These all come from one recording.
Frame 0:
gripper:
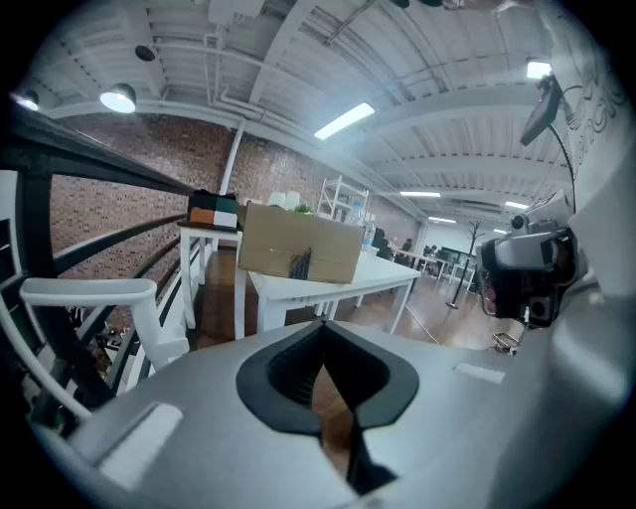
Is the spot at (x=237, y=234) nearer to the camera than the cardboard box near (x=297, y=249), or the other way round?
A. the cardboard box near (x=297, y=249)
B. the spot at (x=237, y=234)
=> A
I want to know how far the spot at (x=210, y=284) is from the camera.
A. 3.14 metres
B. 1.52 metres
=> B
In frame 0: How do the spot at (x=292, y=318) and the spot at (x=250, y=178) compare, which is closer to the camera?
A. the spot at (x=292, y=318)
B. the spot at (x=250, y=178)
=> A
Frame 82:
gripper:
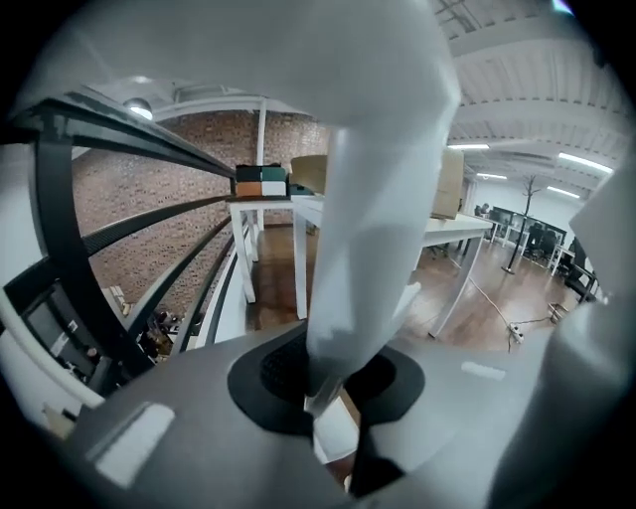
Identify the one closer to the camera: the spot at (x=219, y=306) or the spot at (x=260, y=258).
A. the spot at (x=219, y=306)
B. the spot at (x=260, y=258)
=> A
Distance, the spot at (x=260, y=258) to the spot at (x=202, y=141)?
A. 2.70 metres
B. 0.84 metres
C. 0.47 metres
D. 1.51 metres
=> A
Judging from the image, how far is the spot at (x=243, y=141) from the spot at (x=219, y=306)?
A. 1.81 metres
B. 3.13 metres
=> B
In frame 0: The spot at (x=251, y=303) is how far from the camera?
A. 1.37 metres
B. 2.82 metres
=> A
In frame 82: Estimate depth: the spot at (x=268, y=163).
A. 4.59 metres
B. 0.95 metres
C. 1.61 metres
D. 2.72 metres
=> D
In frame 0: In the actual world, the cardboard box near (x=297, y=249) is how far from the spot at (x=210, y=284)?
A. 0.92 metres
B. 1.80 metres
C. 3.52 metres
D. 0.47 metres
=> B
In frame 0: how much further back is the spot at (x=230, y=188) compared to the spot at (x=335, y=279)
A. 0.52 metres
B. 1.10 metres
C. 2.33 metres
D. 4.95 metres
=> C
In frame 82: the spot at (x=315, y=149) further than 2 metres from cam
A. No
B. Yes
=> B
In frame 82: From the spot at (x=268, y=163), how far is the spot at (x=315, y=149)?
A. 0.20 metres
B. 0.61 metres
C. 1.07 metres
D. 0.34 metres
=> C
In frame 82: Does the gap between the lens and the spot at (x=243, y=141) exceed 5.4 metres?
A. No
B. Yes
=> A
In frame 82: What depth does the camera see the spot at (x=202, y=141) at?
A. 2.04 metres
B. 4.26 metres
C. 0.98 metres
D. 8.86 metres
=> A
